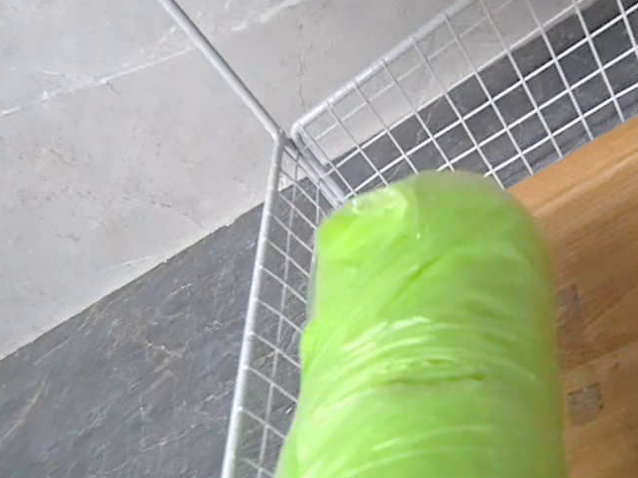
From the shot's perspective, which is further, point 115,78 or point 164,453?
point 115,78

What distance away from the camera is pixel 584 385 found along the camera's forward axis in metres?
0.191

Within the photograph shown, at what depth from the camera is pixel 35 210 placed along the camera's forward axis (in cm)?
52.7

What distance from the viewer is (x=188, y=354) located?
39.0 centimetres

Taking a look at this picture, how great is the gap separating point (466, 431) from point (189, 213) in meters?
0.425

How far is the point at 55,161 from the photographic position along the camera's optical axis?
494 millimetres

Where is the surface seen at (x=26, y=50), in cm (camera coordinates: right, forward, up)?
(-16.2, 44.6, 9.4)

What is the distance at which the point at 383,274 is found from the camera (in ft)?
0.357

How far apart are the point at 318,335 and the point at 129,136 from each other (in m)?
0.376

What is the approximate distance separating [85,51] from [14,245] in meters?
0.187

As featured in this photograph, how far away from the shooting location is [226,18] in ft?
1.314

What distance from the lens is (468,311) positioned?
0.321 ft

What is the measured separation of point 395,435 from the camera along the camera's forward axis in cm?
8.5

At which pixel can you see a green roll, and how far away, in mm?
(427,449), 82 mm

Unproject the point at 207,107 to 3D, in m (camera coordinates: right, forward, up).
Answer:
(-0.062, 0.436, 0.068)

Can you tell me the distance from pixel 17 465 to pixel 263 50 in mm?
293
